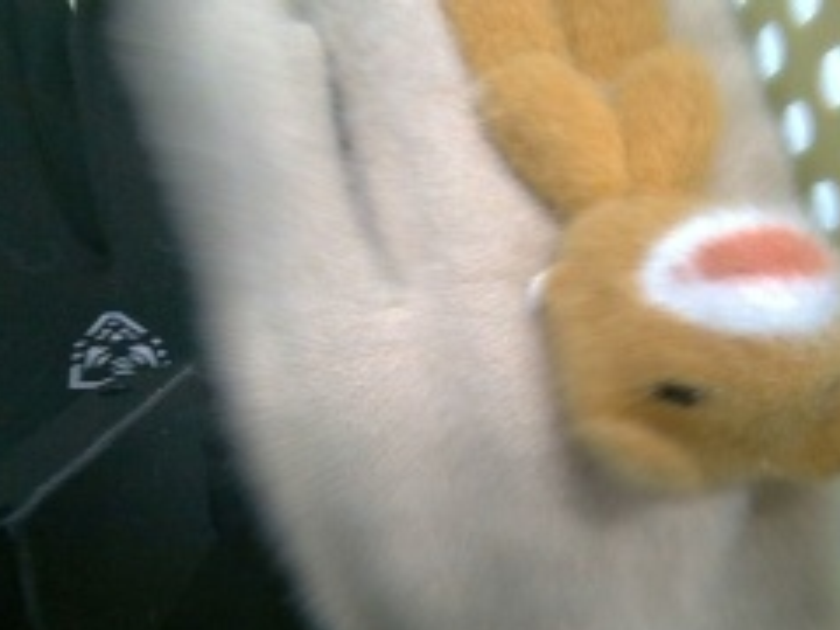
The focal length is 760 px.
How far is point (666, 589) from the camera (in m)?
0.100
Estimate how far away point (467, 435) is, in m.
0.100
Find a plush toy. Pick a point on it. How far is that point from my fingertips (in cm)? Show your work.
Where the fingertips would meet: pixel (562, 463), depth ~ 11.2 cm
Plush toy: pixel (582, 628), depth ~ 9.7 cm
Ahead = object depth - fingertip depth = 9.7 - 11.2 = -1.5 cm
Right of the fingertips ~ 0.1 cm
Down from the fingertips ~ 2.0 cm
Straight-line distance = sqrt(ahead**2 + right**2 + down**2) = sqrt((-1.5)**2 + 0.1**2 + 2.0**2) = 2.5 cm
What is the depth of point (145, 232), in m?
0.123
